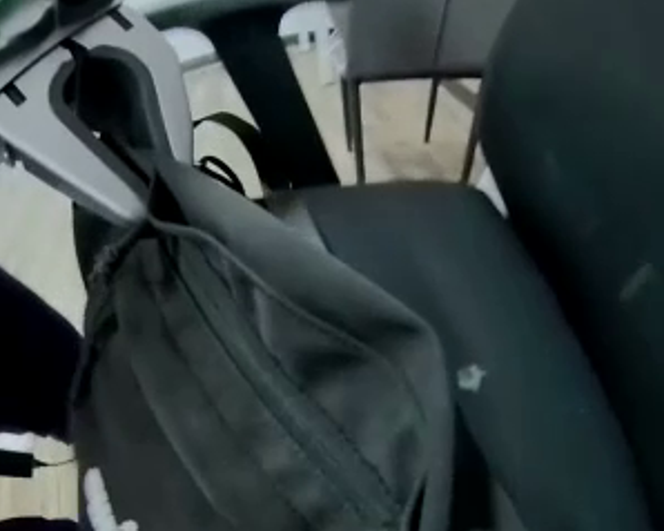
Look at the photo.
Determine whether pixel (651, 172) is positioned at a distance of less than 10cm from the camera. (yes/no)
No
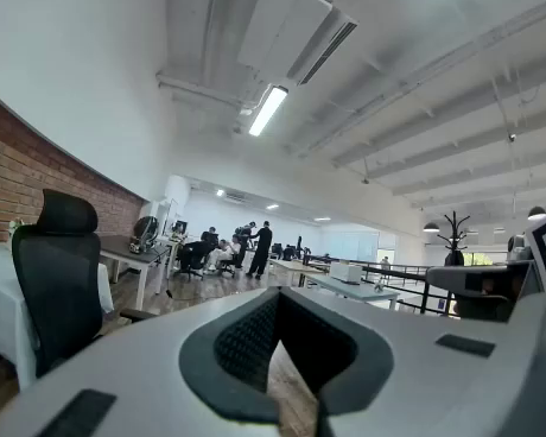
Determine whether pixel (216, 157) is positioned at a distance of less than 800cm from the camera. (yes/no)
Yes
